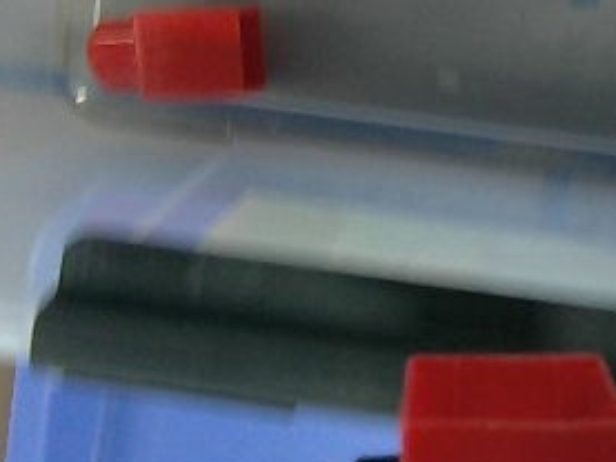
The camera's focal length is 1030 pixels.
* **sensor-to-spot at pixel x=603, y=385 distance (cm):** 15
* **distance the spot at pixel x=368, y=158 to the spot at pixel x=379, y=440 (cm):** 11
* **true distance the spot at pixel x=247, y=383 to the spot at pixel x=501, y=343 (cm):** 5
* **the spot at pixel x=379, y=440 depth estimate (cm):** 41
